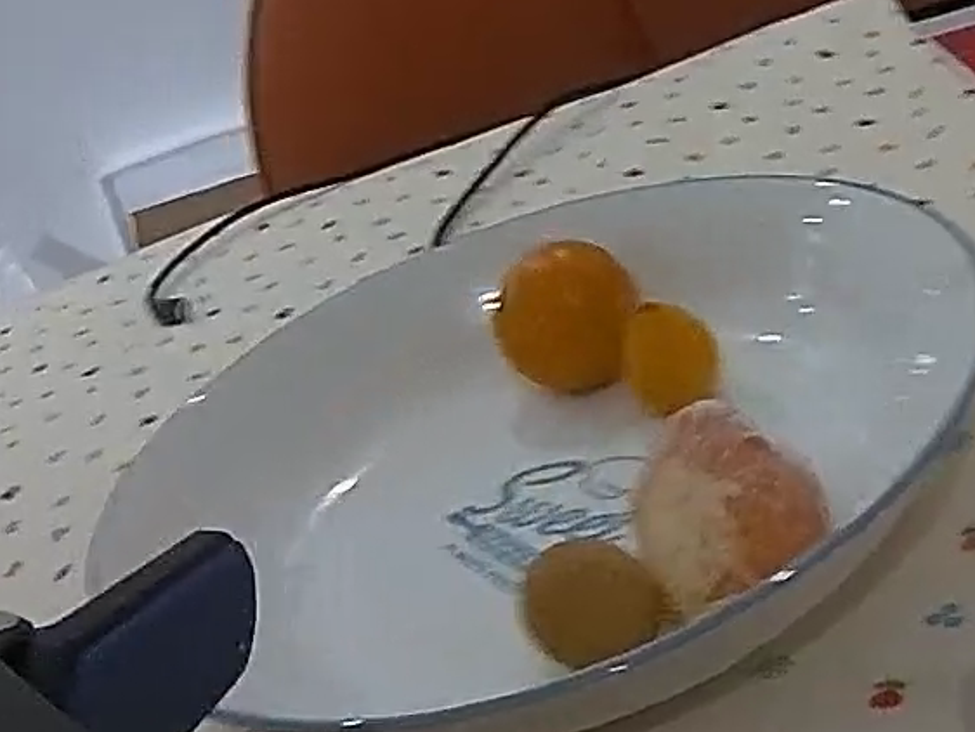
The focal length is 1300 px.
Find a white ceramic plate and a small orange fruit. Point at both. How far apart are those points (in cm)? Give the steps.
White ceramic plate: at (392, 484), depth ~ 32.6 cm
Small orange fruit: at (566, 304), depth ~ 32.7 cm
Offset in the image plane ~ 6.5 cm
Depth offset = 32.7 - 32.6 = 0.1 cm
Total distance = sqrt(offset in the image plane**2 + depth offset**2) = sqrt(6.5**2 + 0.1**2) = 6.5 cm
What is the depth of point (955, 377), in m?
0.238
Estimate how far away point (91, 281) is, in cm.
60.6
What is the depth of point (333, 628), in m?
0.277
